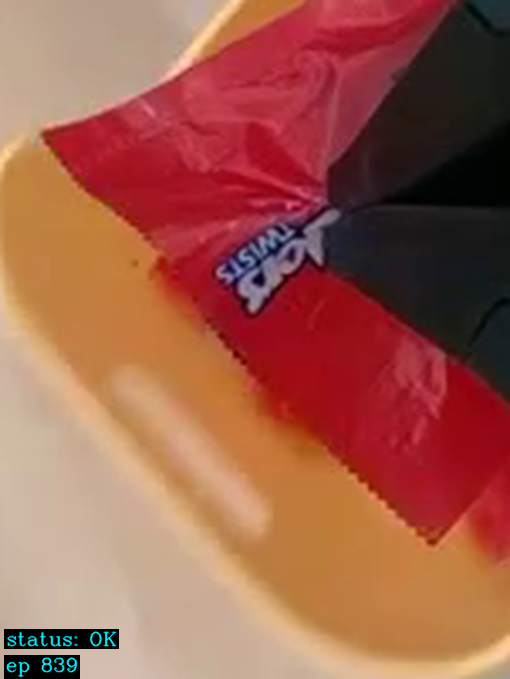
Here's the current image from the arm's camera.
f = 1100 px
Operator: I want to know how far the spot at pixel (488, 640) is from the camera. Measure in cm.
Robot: ~18.7cm.
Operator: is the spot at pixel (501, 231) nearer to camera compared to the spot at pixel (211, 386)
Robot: Yes.
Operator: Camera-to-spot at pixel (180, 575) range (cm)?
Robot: ~28.9cm.
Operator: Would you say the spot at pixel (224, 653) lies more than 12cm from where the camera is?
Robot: Yes.
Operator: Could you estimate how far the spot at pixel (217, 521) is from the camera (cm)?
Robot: ~21.0cm.
